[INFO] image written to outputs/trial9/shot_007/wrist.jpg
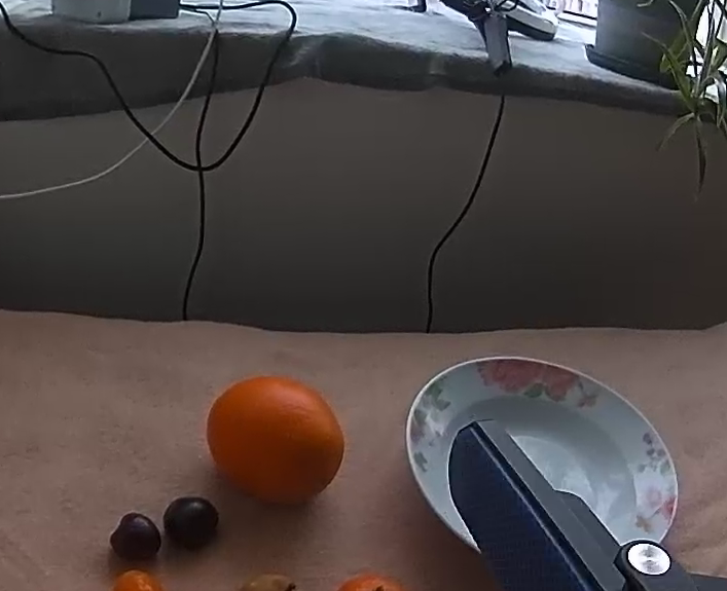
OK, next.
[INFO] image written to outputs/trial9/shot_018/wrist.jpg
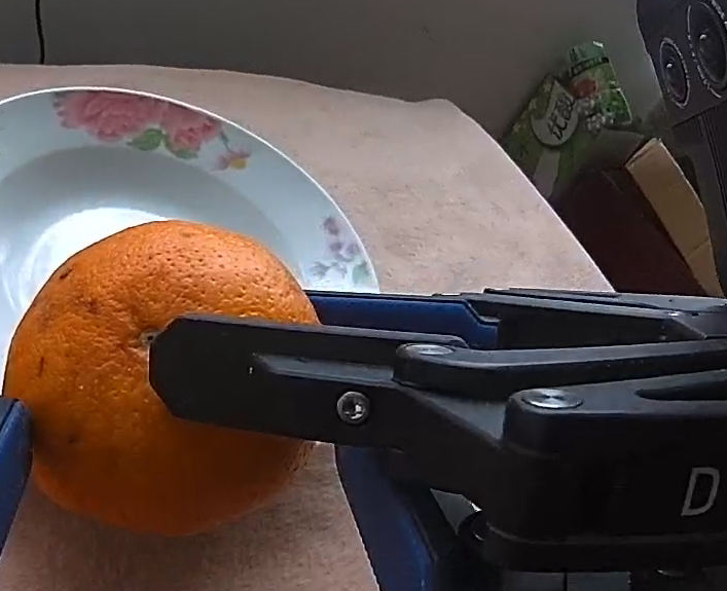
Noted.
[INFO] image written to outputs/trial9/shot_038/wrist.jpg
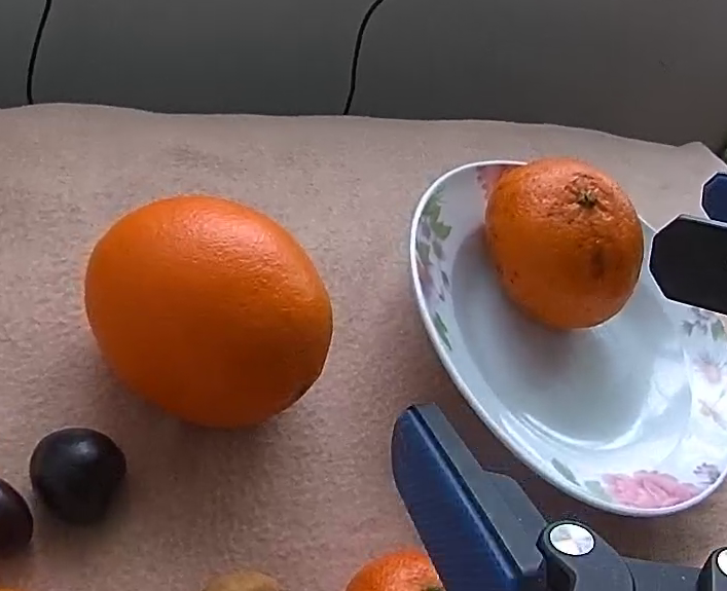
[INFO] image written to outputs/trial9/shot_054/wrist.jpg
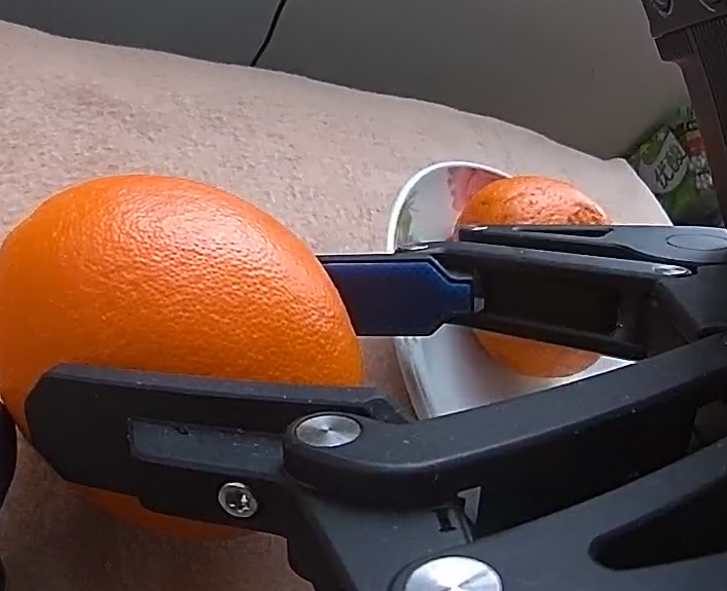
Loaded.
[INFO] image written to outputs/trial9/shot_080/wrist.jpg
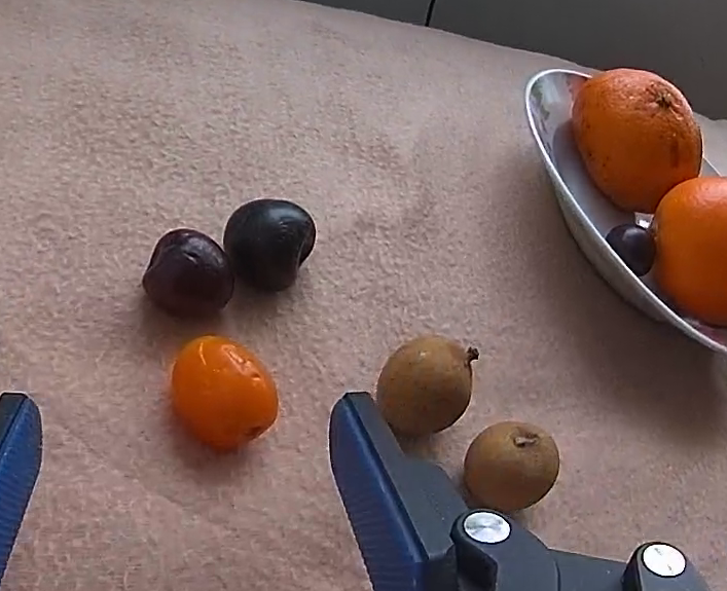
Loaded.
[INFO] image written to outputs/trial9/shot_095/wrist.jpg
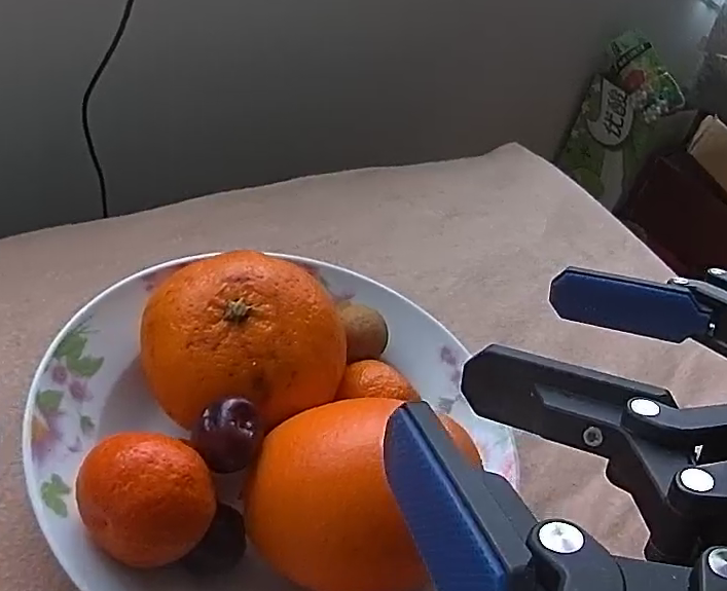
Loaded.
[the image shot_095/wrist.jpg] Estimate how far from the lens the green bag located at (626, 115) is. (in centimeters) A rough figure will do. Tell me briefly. Somewhere near 79 cm.
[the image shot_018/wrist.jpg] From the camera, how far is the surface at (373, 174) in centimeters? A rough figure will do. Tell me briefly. Roughly 38 cm.
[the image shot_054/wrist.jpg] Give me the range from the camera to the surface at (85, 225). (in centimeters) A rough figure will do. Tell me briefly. About 10 cm from the camera.
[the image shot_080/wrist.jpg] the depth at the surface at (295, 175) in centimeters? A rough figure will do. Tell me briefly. About 22 cm.
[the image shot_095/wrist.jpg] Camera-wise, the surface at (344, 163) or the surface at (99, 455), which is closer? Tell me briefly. It looks like the surface at (99, 455) is nearer.
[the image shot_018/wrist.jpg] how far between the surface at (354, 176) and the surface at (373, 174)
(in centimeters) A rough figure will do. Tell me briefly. Around 2 cm, point to point.
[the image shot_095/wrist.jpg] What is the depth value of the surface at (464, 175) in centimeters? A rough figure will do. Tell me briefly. Estimated at 45 cm.
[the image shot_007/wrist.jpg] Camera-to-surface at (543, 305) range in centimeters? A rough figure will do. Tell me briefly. Looks like 70 cm.
